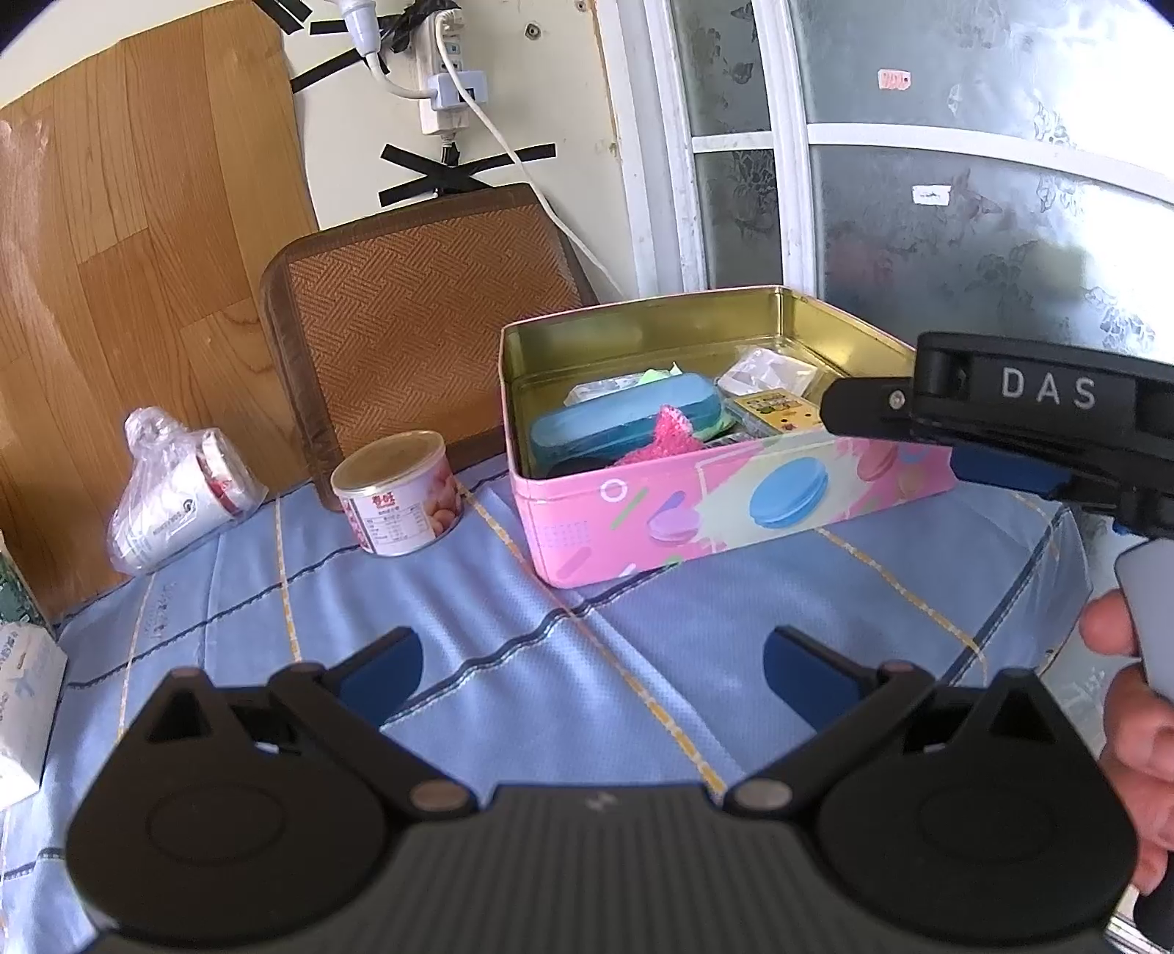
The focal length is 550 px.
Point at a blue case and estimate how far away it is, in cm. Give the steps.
Pixel: (609, 425)
Endpoints: (532, 451), (719, 394)
Size in the image = sqrt((719 - 532)^2 + (451 - 394)^2) = 195 px
True size: about 13.9 cm
Distance = focal length * true size / size in the image = 550 * 13.9 / 195 = 39.2 cm
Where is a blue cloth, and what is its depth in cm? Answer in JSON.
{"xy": [540, 684], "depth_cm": 24.2}
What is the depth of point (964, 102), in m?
0.282
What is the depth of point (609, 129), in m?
0.607
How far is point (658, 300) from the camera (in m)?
0.517
